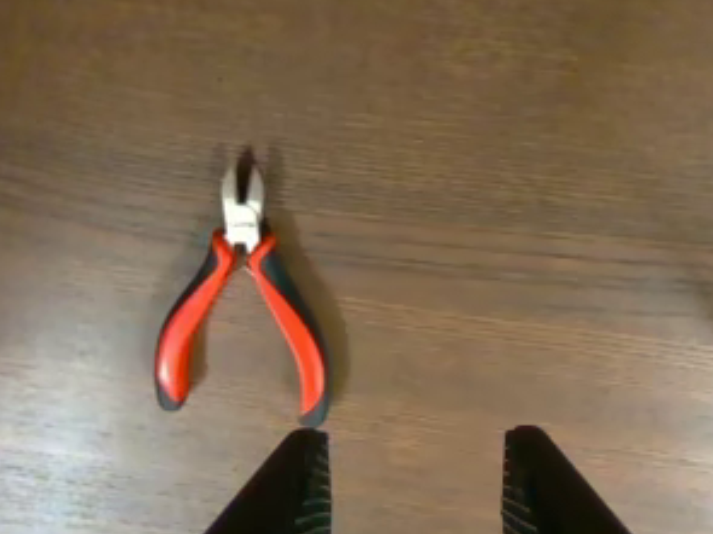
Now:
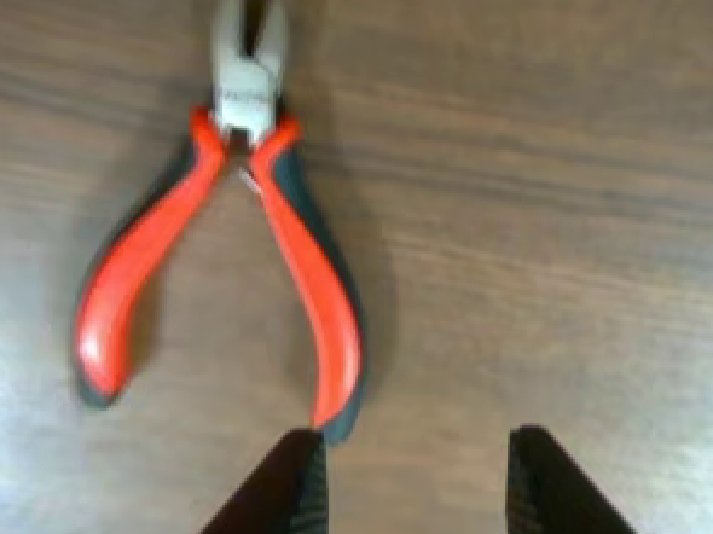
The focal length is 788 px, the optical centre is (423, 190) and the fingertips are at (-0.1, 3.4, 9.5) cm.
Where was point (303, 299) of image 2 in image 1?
[287, 340]
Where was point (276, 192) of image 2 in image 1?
[264, 277]
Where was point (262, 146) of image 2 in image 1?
[254, 251]
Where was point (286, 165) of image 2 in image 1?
[269, 260]
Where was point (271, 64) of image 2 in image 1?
[255, 205]
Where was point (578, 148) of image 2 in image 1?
[447, 240]
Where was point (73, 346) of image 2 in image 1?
[155, 374]
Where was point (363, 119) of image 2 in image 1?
[314, 230]
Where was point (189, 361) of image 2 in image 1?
[225, 379]
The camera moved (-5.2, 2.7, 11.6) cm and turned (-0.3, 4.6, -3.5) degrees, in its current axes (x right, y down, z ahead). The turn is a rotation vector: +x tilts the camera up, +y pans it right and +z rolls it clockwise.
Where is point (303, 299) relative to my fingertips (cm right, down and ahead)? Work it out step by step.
In image 1: (287, 340)
Lens distortion: small
With the camera's turn undone = (287, 340) rotated by (0.3, -4.6, 3.5) degrees = (212, 328)
Shift in x = 212 - 303 = -91 px
Pixels from centre = 212 - 423 = -211 px
Depth = (focal length * move right - pixels from centre * move ahead) / shift = (788 * (-5.2) - (-211) * 11.6) / (-91) = (-4097.6 - (-2447.6)) / (-91) = -1650 / (-91) = 18.1 cm
Right of the camera = (x - centre x) * depth / focal length = (303 - 423) * 18.1 / 788 = -2.8 cm
Down from the camera = (y - centre y) * depth / focal length = (299 - 190) * 18.1 / 788 = 2.5 cm
From the fingertips = (right, down, depth) - fingertips = (-2.8, 2.5, 18.1) - (-0.1, 3.4, 9.5) = (-2.7, -0.9, 8.6) cm
Would the fingertips close on that exact spot? no
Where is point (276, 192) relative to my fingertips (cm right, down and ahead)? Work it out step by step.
In image 1: (264, 277)
Lens distortion: small
With the camera's turn undone = (264, 277) rotated by (0.3, -4.6, 3.5) degrees = (192, 263)
Shift in x = 192 - 276 = -84 px
Pixels from centre = 192 - 423 = -231 px
Depth = (focal length * move right - pixels from centre * move ahead) / shift = (788 * (-5.2) - (-231) * 11.6) / (-84) = (-4097.6 - (-2679.6)) / (-84) = -1418 / (-84) = 16.9 cm
Right of the camera = (x - centre x) * depth / focal length = (276 - 423) * 16.9 / 788 = -3.2 cm
Down from the camera = (y - centre y) * depth / focal length = (192 - 190) * 16.9 / 788 = 0.0 cm
From the fingertips = (right, down, depth) - fingertips = (-3.2, 0.0, 16.9) - (-0.1, 3.4, 9.5) = (-3.1, -3.4, 7.4) cm
Would the fingertips close on that exact spot? no
